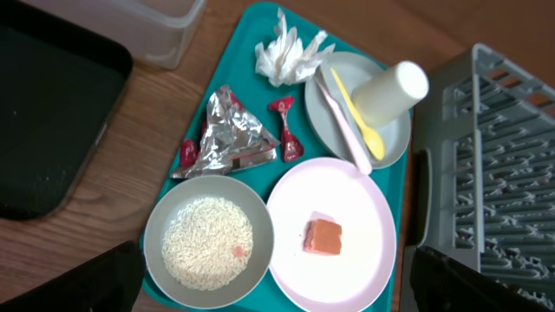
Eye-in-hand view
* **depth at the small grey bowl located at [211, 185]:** 0.298 meters.
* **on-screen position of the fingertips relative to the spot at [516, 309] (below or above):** Above.
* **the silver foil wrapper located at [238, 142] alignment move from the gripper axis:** Left by 0.045 meters, then down by 0.054 meters.
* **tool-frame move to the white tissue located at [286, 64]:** Right by 0.011 meters, then up by 0.020 meters, then forward by 0.304 meters.
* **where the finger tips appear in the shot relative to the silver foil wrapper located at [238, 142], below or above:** Below.
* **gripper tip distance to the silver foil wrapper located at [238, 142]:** 0.234 meters.
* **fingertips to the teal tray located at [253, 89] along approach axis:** 0.308 meters.
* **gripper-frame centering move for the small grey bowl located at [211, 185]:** Left by 0.070 meters, then down by 0.086 meters.
